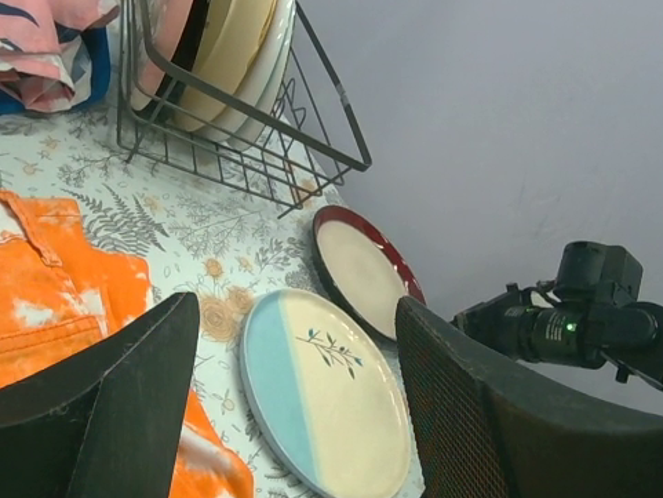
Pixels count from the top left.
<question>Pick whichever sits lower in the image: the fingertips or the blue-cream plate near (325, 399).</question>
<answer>the blue-cream plate near (325, 399)</answer>
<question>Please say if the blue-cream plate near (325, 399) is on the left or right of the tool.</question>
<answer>right</answer>
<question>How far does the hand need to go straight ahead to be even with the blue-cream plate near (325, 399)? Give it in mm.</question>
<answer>119</answer>
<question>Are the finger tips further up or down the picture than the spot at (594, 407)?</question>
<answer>up</answer>
